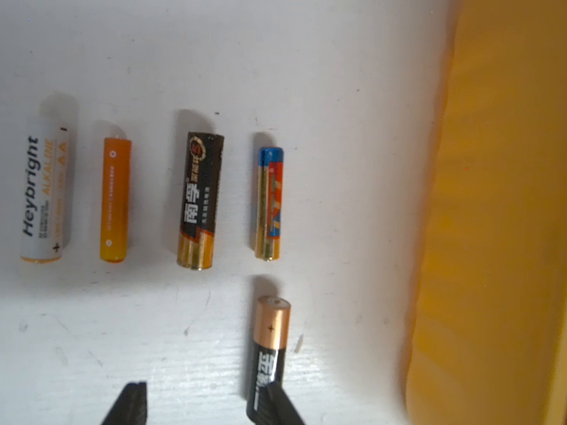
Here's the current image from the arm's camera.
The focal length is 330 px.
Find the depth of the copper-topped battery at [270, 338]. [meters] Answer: 0.135 m
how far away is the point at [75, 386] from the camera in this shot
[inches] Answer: 4.7 in
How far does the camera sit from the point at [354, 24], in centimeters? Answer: 14.6 cm
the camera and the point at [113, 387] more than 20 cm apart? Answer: no
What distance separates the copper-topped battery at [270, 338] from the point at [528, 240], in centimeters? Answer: 8.6 cm
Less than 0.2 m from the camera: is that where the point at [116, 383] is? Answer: yes
